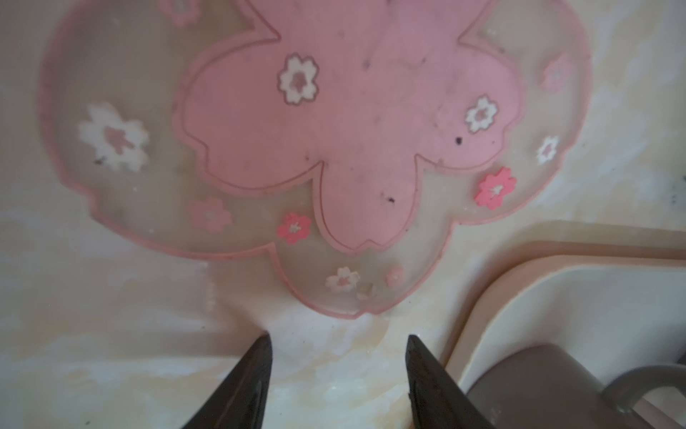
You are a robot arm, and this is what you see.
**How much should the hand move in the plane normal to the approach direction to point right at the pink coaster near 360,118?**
6mm right, 79mm up

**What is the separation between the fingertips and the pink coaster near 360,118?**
approximately 80mm

